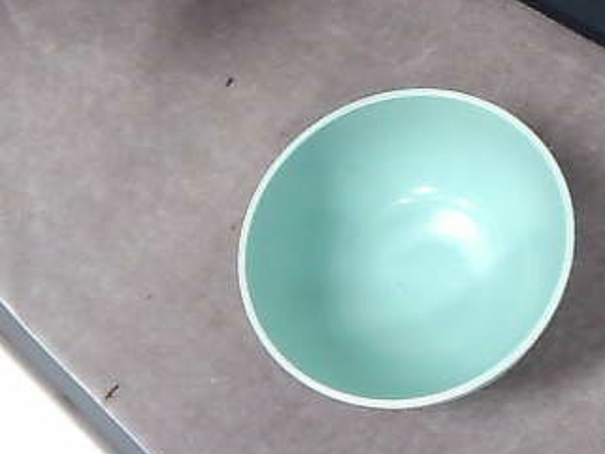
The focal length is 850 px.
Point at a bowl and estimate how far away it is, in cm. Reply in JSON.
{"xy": [408, 236], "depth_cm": 35.6}
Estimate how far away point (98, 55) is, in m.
0.444
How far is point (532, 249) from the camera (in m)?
0.324
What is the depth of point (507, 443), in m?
0.319
